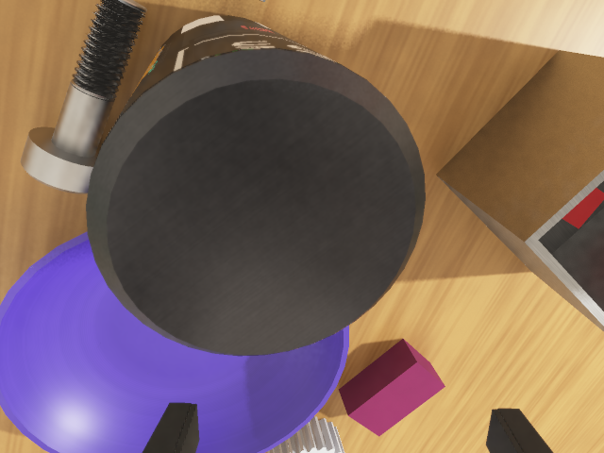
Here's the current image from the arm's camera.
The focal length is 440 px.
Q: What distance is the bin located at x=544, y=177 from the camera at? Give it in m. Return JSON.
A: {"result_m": 0.18}
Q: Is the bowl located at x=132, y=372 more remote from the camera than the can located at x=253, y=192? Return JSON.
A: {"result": true}
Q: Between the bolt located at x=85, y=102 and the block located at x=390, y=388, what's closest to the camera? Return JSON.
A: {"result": "bolt"}
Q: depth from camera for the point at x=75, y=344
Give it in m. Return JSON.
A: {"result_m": 0.22}
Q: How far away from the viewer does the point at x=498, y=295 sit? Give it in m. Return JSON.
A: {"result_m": 0.28}
